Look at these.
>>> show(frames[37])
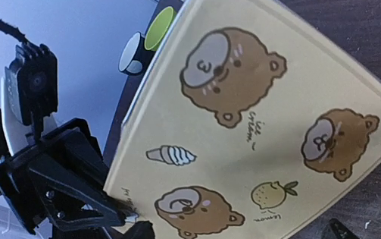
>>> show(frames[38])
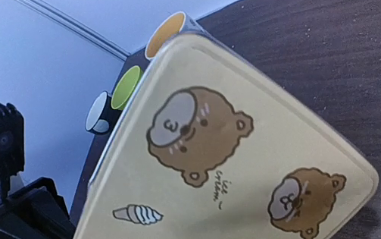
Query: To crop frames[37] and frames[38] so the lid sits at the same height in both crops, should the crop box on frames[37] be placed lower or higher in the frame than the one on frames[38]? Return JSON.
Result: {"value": "higher"}
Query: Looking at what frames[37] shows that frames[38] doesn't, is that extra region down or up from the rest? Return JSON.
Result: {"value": "down"}
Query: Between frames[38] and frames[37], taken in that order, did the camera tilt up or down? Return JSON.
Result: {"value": "down"}
